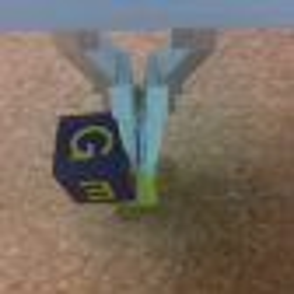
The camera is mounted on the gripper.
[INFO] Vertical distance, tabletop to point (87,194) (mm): 35
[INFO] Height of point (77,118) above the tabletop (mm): 70
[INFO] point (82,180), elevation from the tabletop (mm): 51
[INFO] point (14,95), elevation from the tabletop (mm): 0
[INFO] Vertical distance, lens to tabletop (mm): 217
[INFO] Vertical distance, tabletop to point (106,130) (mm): 71
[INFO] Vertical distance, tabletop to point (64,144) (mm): 71
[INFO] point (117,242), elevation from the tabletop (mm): 0
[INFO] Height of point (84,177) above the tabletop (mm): 56
